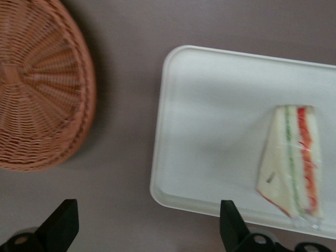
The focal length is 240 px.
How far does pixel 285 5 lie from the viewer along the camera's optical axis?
0.974 feet

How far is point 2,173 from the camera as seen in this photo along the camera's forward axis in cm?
46.0

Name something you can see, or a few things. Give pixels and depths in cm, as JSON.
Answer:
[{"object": "tray", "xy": [217, 109], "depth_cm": 35.4}, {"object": "basket", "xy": [21, 71], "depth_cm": 36.4}, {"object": "sandwich", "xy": [293, 159], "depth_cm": 29.7}]

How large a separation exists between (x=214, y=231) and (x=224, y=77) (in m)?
0.275

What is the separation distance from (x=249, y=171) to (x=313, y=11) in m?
0.236

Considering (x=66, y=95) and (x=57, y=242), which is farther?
(x=66, y=95)

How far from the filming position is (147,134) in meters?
0.386

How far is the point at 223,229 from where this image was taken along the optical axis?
13.6 cm

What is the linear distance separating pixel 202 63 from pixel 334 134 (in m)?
0.215

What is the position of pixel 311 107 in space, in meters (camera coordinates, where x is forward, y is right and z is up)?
(0.329, 0.198, 0.025)

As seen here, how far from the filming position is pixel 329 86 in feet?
1.050

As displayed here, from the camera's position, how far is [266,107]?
1.126ft

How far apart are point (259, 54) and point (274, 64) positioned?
2.5cm

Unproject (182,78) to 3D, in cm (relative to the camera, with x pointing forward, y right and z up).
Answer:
(34.5, 2.1, 6.8)

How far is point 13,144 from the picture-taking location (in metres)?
0.403

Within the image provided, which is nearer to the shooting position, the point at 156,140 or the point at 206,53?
the point at 206,53

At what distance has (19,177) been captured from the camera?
17.96 inches

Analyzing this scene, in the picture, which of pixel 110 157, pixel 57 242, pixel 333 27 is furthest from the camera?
pixel 110 157
